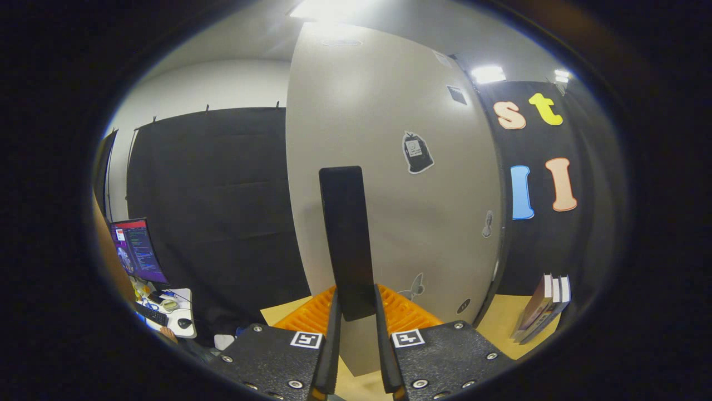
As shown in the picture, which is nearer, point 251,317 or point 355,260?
point 355,260

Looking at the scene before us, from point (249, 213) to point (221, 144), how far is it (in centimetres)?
55.9

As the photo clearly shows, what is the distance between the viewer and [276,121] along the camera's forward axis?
1.08 meters

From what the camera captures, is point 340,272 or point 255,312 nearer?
point 340,272

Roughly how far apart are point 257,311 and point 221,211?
2.582ft

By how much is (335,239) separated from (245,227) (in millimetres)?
1073

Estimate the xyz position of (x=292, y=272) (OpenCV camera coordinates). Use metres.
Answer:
(-0.458, 0.494, 1.084)

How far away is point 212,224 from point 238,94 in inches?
44.82

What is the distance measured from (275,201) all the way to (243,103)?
0.94 m

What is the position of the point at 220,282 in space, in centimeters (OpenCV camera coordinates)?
(-87.2, 53.0, 77.9)

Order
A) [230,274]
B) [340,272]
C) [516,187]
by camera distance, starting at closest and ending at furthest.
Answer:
1. [340,272]
2. [516,187]
3. [230,274]

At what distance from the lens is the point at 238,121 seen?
35.74 inches

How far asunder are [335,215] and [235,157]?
3.838ft

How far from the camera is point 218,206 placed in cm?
84.0

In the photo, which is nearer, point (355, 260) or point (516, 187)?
point (355, 260)

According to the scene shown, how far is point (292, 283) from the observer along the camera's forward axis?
1074 millimetres

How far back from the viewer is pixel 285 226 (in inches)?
42.85

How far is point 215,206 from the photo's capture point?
0.83 meters

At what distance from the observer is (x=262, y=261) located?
0.98 metres

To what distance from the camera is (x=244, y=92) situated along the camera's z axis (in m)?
0.92

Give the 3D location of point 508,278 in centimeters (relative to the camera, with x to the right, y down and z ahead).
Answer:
(79.4, 43.7, 67.4)

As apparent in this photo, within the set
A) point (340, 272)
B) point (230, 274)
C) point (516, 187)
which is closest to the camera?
point (340, 272)

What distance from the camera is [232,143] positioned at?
891 millimetres
